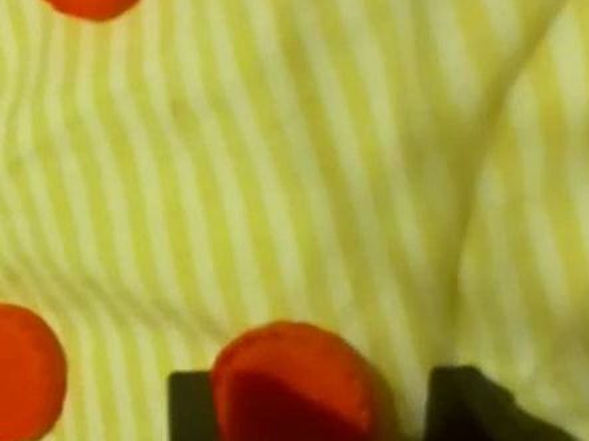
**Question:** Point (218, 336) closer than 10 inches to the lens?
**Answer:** yep

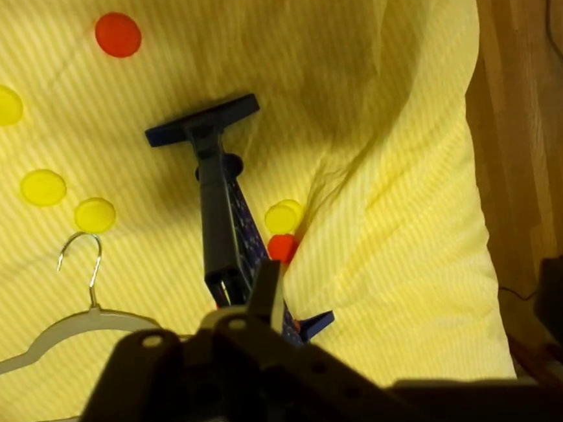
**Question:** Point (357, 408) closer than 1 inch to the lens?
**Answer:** nope

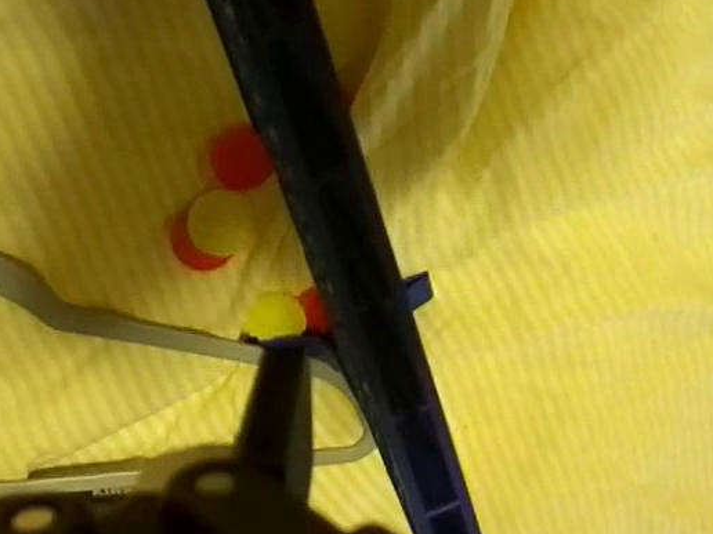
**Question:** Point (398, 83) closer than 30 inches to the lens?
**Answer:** yep

